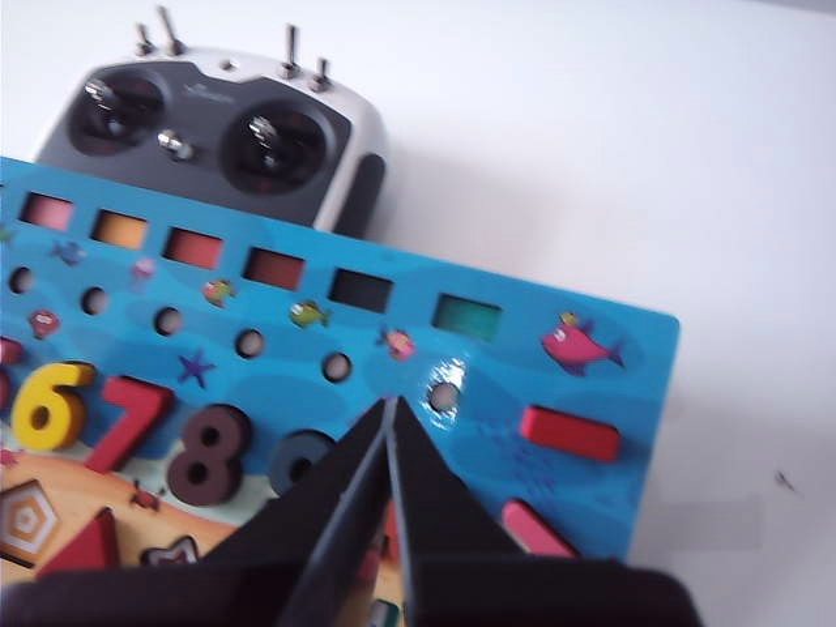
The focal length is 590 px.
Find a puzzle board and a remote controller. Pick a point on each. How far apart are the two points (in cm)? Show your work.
Puzzle board: at (575, 406), depth ≈ 22.3 cm
Remote controller: at (210, 124), depth ≈ 29.2 cm
Difference across the image ≈ 20.6 cm
Depth difference = 29.2 - 22.3 = 6.9 cm
Straight-line distance = √(difference across the image² + depth difference²) = √(20.6² + 6.9²) = 21.7 cm
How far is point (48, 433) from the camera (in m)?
0.25
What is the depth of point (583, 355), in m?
0.23
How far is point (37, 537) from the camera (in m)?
0.26
